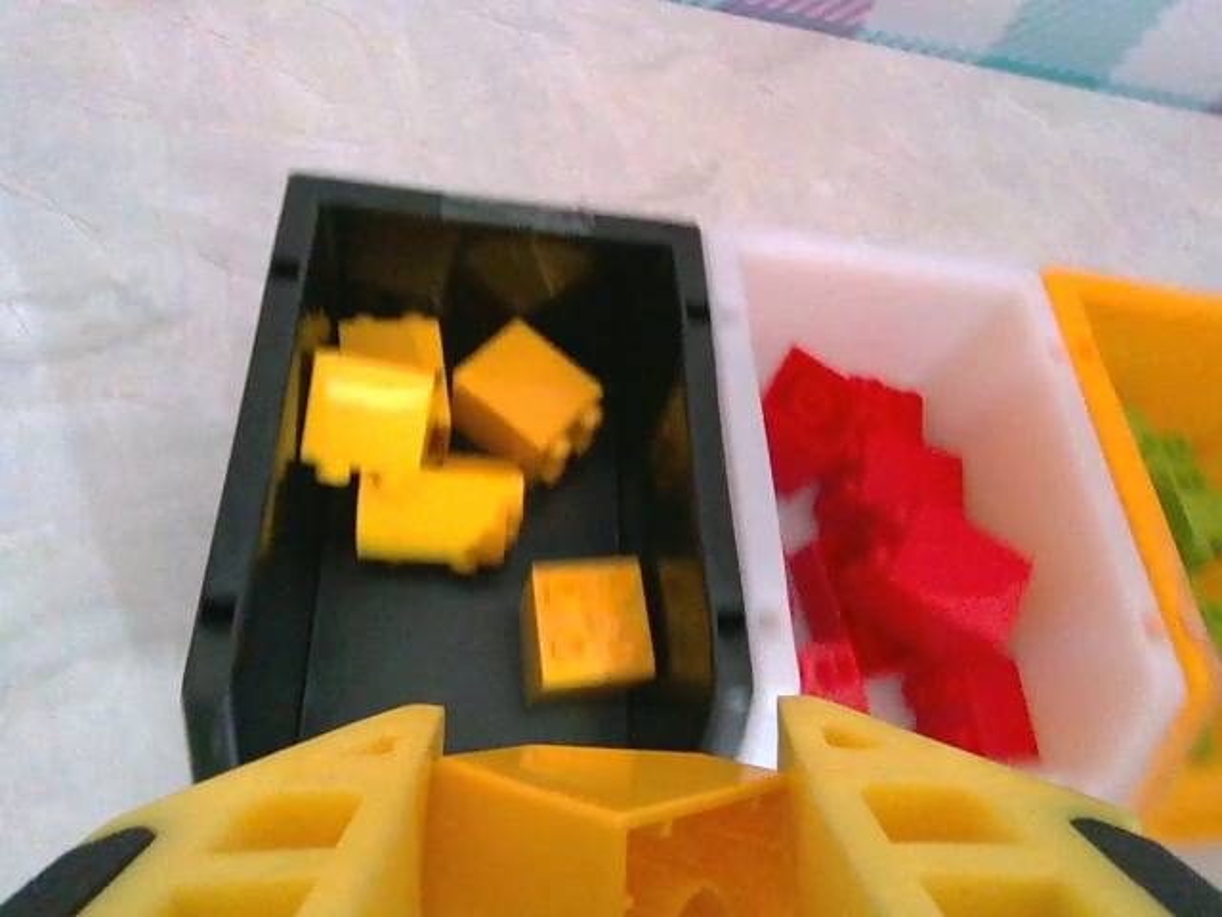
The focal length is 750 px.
The orange-yellow rectangular plastic bin at x=1142, y=342 would end up on which side, right or left, if the picture were turned through 360°?
Right
If you counted objects on each side of the photo's vertical midline, which side's count, left or right, would leave out the orange-yellow rectangular plastic bin at x=1142, y=342?
Left
